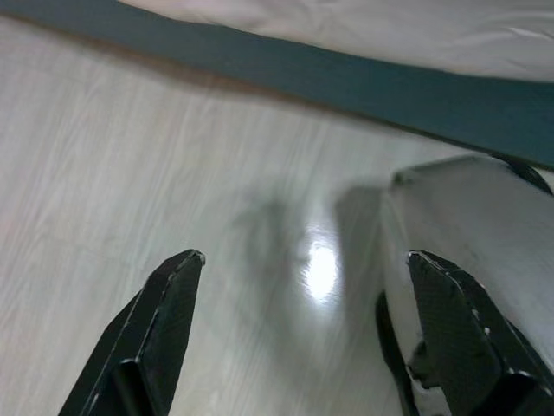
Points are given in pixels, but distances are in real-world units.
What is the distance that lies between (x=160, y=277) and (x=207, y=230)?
0.422m

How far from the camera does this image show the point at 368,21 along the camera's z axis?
0.237 metres

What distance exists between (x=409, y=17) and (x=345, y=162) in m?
0.276

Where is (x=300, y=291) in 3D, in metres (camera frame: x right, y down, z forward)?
(0.029, 0.115, 0.485)

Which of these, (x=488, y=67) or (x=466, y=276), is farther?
(x=488, y=67)

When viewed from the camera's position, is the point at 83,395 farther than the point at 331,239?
No

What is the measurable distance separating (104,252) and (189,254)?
1.590 feet

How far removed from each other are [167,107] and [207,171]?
117 millimetres

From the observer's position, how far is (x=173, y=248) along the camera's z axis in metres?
0.507

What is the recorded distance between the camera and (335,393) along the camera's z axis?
478mm

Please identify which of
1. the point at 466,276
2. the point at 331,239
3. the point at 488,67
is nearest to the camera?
the point at 466,276

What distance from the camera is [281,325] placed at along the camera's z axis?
0.486 meters

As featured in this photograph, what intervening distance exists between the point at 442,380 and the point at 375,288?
0.414 meters

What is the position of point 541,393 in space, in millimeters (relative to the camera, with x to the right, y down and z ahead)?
(49, 35, 66)

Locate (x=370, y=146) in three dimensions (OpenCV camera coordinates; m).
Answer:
(0.126, -0.085, 0.494)

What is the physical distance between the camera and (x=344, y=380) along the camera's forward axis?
1.562 feet

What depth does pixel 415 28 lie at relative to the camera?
230mm

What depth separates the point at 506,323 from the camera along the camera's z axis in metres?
0.074

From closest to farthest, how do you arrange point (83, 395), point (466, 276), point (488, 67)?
point (83, 395) → point (466, 276) → point (488, 67)

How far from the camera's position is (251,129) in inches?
20.03

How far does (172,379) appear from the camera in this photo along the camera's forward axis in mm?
84

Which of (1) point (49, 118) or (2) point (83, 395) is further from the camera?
(1) point (49, 118)

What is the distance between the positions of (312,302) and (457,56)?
1.127 feet
